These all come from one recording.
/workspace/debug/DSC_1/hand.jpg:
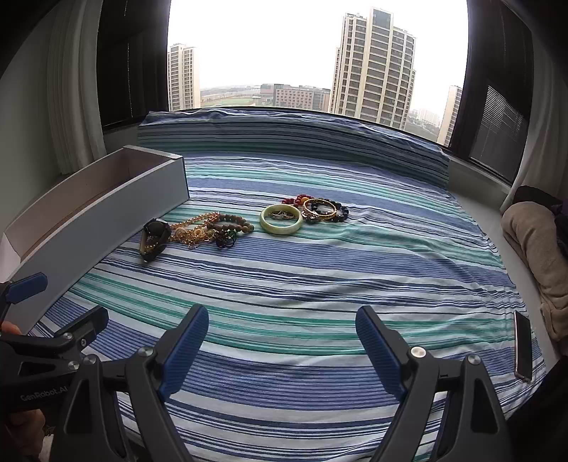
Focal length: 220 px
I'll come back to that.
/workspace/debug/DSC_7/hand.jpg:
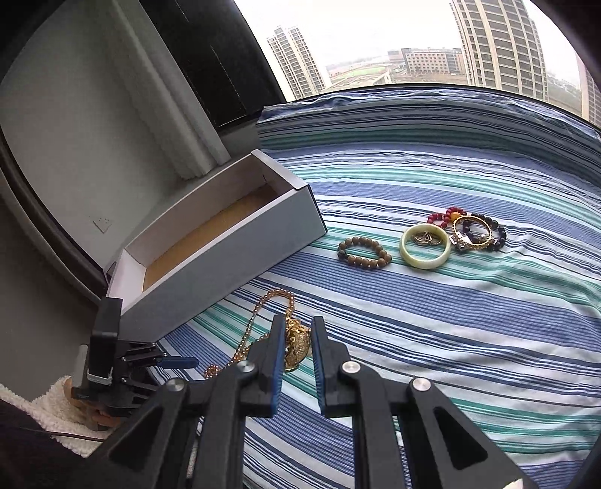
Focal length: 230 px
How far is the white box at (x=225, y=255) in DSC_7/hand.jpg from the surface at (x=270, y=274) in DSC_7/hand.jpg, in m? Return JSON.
{"answer_m": 0.081}
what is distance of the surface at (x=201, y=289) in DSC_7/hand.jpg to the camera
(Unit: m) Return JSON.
{"answer_m": 0.356}
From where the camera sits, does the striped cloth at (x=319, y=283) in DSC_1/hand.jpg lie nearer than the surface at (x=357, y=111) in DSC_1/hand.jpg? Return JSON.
{"answer": true}
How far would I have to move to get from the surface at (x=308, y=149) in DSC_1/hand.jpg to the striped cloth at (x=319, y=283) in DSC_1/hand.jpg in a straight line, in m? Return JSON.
{"answer_m": 0.507}
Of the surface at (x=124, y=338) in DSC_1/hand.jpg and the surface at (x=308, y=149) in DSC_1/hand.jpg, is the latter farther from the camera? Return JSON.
{"answer": true}
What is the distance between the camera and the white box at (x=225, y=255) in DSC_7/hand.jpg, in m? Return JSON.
{"answer_m": 0.341}
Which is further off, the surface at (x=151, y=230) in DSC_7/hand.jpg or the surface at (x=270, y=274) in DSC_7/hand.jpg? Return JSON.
{"answer": "surface at (x=151, y=230) in DSC_7/hand.jpg"}
